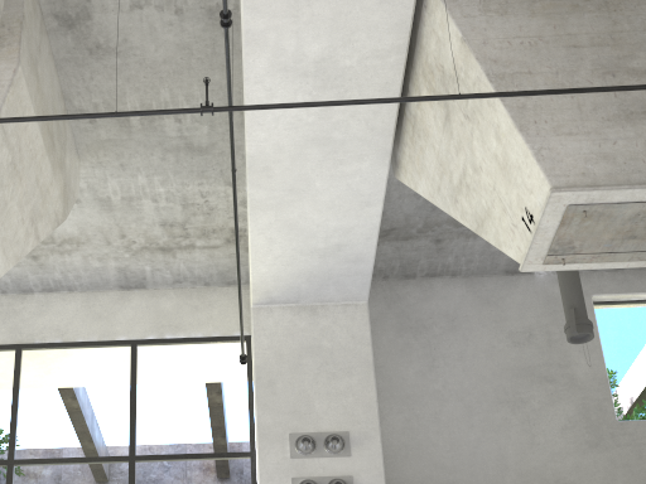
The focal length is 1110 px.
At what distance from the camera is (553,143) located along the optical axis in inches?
328

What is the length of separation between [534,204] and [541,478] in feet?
18.9

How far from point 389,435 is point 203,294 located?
9.94 ft

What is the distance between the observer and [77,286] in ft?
46.7

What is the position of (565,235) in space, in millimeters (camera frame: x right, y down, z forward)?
(1803, -41, 8570)

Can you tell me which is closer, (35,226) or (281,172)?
(35,226)

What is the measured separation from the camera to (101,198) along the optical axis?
1257 cm

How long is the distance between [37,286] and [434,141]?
638cm

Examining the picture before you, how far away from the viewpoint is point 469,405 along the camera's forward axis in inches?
540

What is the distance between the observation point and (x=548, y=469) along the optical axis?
1332 centimetres

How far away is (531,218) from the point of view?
859 cm

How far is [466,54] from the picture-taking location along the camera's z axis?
29.1 feet

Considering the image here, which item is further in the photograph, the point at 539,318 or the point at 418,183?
the point at 539,318

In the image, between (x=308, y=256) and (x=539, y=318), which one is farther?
(x=539, y=318)

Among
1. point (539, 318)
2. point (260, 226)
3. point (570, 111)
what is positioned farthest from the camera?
point (539, 318)

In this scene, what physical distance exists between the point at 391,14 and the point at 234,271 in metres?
5.58

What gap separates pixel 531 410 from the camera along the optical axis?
13.7 metres

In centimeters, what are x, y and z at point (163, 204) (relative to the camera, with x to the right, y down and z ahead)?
(-185, -43, 1277)

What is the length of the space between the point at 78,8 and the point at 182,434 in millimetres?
55016

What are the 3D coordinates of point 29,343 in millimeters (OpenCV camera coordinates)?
(-3761, 1298, 13894)

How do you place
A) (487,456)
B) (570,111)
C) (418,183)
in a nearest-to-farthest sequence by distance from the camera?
(570,111), (418,183), (487,456)

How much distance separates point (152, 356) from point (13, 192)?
66.0 ft

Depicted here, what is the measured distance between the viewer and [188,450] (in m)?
33.0
